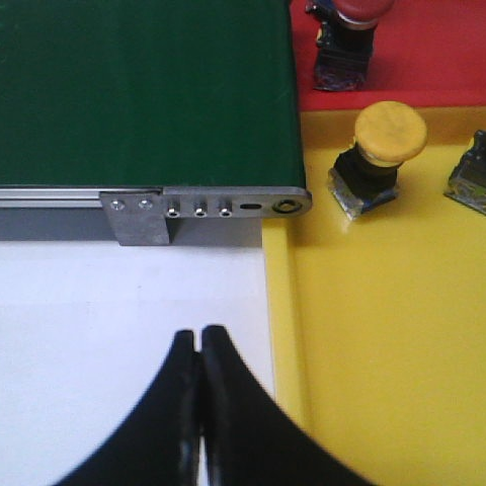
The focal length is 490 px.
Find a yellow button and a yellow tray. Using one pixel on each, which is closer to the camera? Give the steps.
Yellow button: pixel (389, 129), depth: about 26.6 cm
Yellow tray: pixel (396, 304), depth: about 30.3 cm
Comparison: 26.6 < 30.3
Closer: yellow button
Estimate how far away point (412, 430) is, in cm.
27.2
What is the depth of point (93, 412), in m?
0.286
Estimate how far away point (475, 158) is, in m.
0.301
